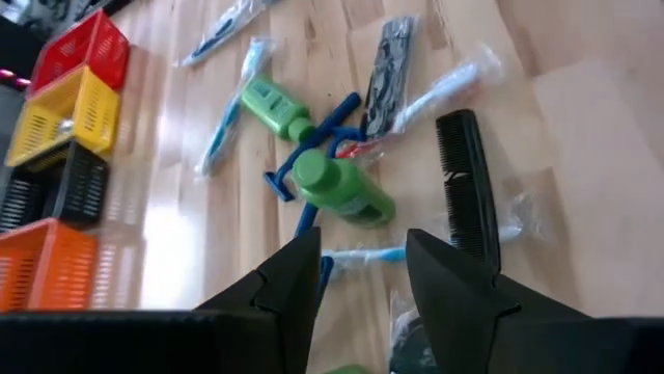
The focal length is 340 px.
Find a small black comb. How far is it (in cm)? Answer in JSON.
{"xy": [471, 209], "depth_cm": 22.3}
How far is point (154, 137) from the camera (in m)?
0.434
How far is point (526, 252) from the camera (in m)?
0.212
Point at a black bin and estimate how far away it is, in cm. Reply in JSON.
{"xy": [49, 177], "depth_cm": 48.6}
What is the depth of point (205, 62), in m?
0.434
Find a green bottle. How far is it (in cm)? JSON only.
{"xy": [335, 186], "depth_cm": 18.6}
